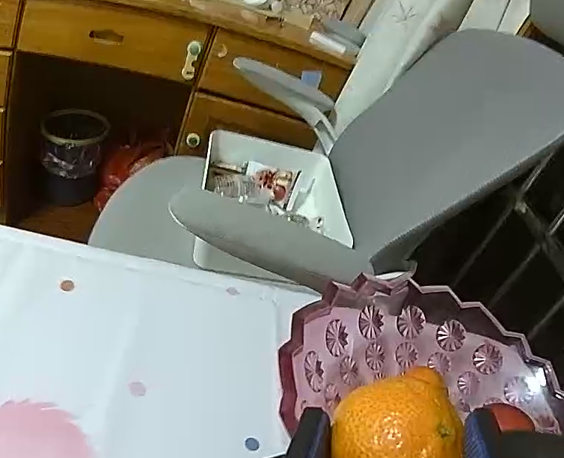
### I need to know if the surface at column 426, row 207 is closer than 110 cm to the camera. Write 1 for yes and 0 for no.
1

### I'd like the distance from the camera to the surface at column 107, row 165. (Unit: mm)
1402 mm

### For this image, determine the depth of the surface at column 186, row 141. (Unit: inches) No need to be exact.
44 in

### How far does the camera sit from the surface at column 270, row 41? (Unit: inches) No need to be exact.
39 in

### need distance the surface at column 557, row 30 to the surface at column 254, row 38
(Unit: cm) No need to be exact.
63 cm

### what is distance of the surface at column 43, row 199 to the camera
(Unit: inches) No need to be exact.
54 in

